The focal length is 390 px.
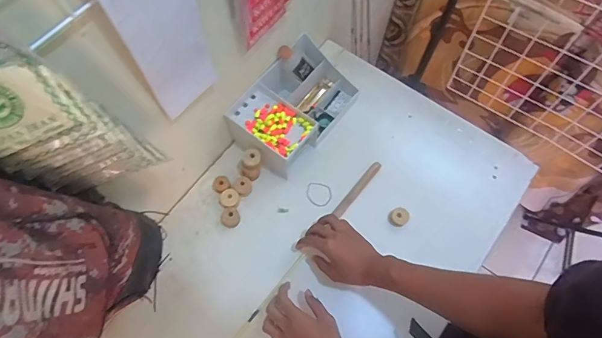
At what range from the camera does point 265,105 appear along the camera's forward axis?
2.299ft

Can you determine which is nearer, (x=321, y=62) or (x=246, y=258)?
(x=246, y=258)

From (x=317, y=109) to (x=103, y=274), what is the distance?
490 millimetres

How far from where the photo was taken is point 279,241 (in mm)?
697

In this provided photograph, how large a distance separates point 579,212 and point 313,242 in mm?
1069

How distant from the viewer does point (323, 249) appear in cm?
60.3

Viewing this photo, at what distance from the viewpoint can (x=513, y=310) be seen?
0.410 meters

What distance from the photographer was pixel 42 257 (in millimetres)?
313

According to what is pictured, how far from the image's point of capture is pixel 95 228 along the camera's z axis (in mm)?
382

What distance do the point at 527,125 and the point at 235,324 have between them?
889 millimetres

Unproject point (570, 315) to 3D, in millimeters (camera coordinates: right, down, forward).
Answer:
(214, 116, 318)

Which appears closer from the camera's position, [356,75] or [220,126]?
[220,126]

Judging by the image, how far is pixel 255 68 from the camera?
2.331ft

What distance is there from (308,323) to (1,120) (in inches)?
17.22

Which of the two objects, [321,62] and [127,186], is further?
[321,62]

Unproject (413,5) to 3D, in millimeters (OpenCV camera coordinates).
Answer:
(302, -442, 1059)

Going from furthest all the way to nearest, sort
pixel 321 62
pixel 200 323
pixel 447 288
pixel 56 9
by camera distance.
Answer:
pixel 321 62
pixel 200 323
pixel 447 288
pixel 56 9

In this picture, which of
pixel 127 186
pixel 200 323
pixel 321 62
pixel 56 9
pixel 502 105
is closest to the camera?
pixel 56 9

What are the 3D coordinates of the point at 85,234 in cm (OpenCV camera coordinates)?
(-21.0, 6.4, 37.3)

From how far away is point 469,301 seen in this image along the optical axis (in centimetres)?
44.4

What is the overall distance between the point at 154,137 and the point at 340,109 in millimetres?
379

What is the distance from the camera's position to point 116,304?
1.620 feet

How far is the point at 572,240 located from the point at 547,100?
1.817 feet
